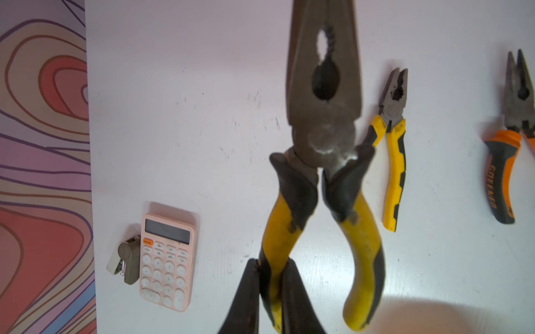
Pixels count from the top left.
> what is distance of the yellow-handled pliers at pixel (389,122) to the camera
21.7 cm
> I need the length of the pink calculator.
14.0 cm
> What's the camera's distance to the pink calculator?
27.9 cm
